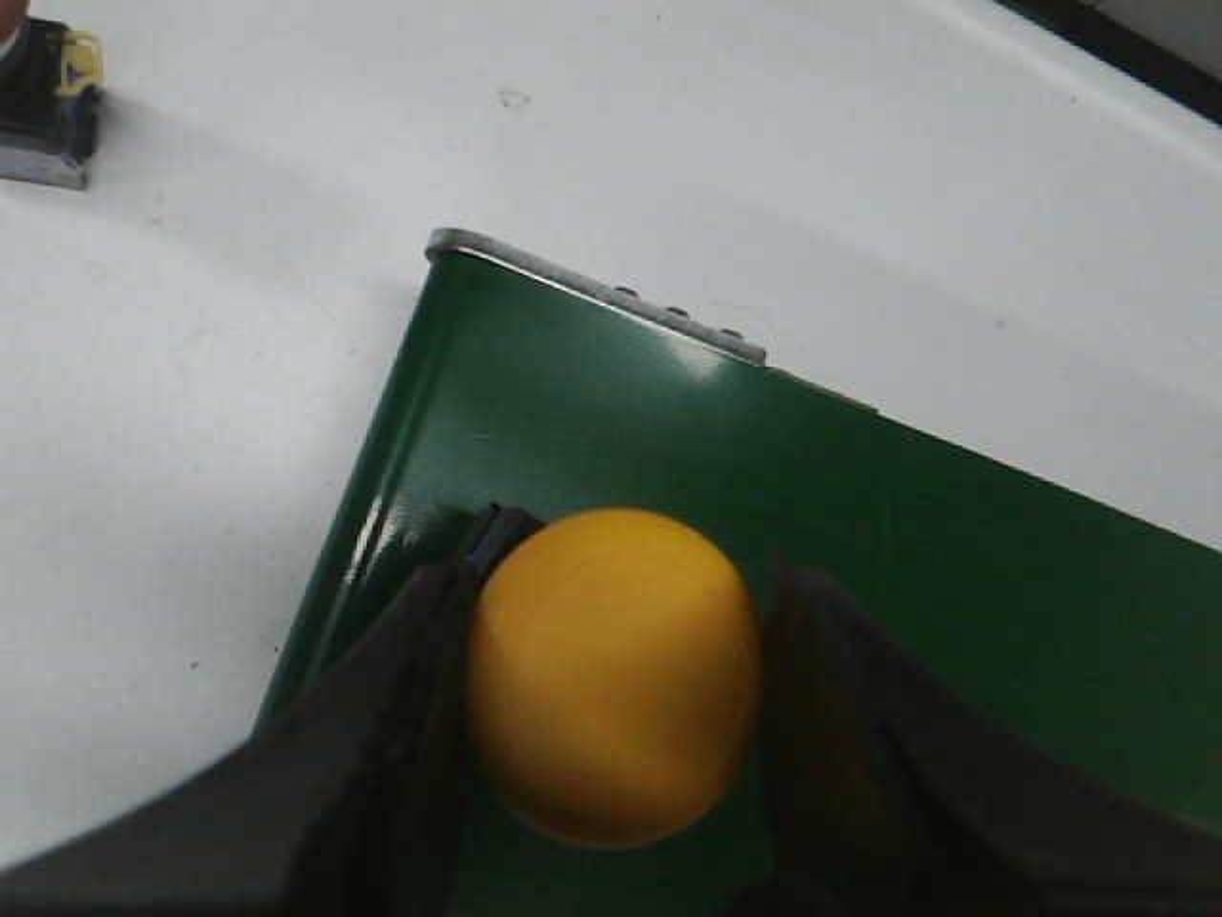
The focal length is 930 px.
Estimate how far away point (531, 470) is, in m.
0.205
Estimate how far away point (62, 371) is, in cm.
24.1
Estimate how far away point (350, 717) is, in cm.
8.3
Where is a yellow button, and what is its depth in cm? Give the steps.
Position in the image: (617, 663)
Opposite edges: (614, 509), (614, 847)
Apparent span = 847 - 509 = 338 px
Actual span ~ 4.2 cm
Depth = focal length * actual span / apparent span = 930 * 4.2 / 338 = 11.6 cm
